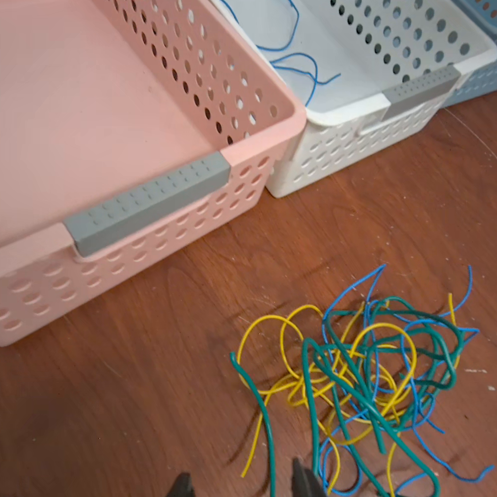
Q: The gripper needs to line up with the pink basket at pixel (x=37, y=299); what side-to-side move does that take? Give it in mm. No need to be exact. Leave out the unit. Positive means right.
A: -106
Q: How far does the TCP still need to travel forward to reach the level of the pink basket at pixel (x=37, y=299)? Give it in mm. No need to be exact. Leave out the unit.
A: 86
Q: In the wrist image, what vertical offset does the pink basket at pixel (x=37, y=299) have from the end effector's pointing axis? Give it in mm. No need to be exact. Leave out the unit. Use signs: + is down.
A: -9
